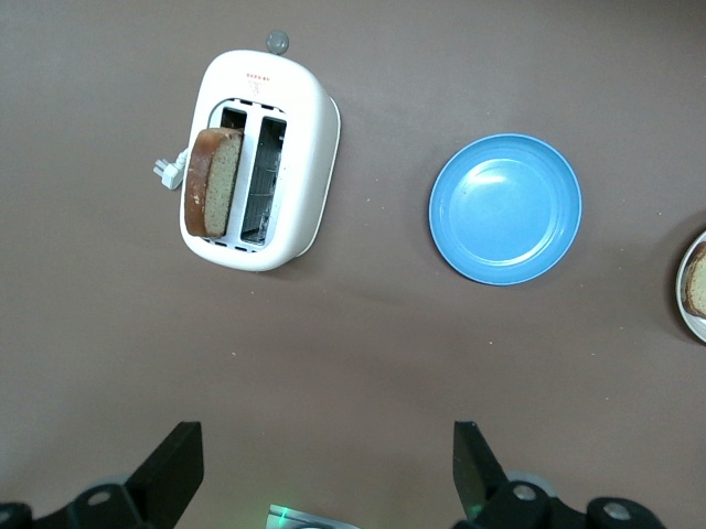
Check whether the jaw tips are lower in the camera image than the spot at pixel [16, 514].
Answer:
No
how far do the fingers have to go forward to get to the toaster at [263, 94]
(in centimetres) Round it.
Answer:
~27 centimetres
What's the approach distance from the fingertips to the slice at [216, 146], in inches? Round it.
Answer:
~9 inches
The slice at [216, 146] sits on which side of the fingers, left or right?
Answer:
Left
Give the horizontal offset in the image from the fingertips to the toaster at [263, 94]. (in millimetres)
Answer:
Left by 82 millimetres
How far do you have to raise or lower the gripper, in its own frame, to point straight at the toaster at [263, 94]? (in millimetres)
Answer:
Up by 211 millimetres
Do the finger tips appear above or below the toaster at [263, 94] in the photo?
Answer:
Below
